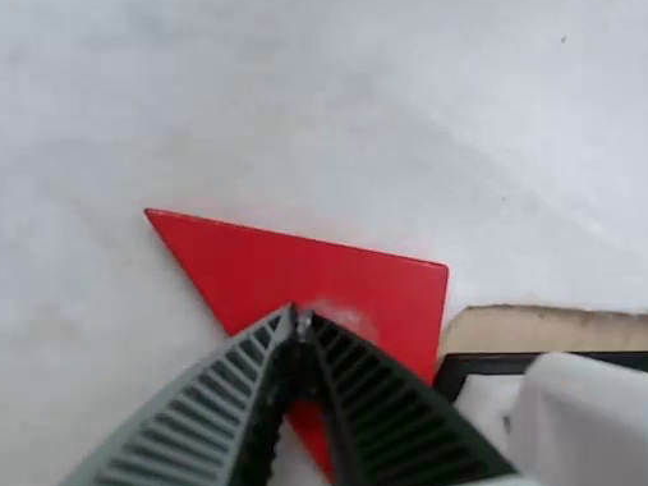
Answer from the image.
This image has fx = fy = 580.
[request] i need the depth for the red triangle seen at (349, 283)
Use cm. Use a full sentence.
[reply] Along the camera's viewing axis, the red triangle seen at (349, 283) is 12.8 centimeters out.
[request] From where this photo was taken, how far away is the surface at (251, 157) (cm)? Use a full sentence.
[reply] The z-distance from the camera to the surface at (251, 157) is 12.6 centimeters.
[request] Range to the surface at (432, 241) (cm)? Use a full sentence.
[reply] In camera coordinates, the surface at (432, 241) has a depth of 13.3 centimeters.
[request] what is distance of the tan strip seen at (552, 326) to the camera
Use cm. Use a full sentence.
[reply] Looking through the camera, the tan strip seen at (552, 326) is about 14.1 centimeters away.
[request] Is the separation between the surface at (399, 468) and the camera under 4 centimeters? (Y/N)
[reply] N
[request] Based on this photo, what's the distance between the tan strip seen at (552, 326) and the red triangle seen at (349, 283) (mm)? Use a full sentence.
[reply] Taking depth into account, the tan strip seen at (552, 326) and the red triangle seen at (349, 283) are 52 millimeters apart.
